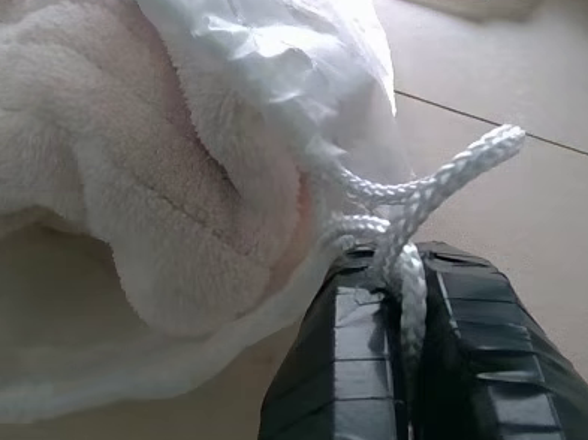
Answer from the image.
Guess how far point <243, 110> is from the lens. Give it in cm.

About 10.0 cm.

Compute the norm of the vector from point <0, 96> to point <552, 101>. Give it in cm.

About 18.7 cm.

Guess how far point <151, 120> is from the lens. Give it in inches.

About 4.2 in.

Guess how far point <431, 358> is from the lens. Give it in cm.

About 6.8 cm.

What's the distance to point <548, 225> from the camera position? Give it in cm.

About 17.2 cm.

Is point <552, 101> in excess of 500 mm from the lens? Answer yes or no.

No.

